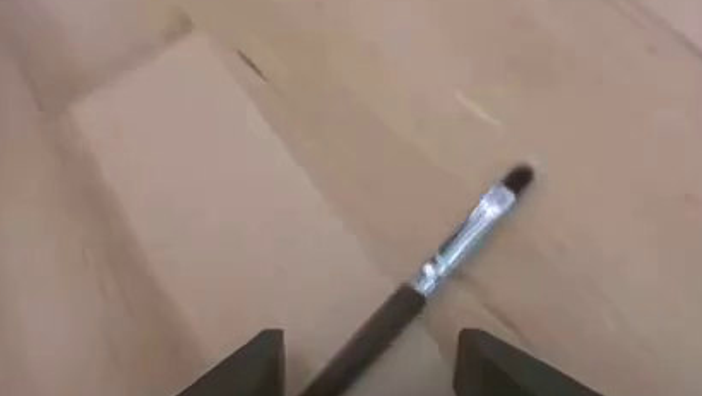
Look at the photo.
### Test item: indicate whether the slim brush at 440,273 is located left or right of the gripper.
right

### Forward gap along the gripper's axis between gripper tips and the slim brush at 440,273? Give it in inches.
around 0.4 in

